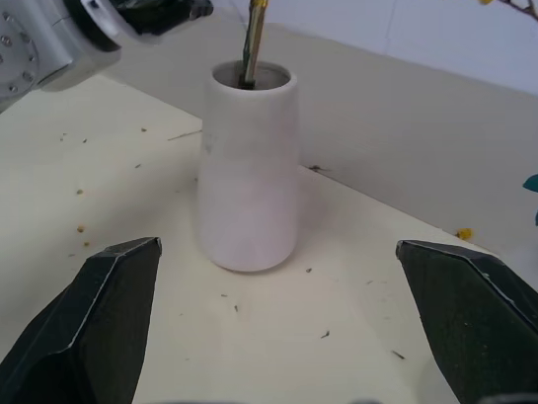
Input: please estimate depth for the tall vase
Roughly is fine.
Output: 10 inches
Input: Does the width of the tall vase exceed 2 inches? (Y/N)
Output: Y
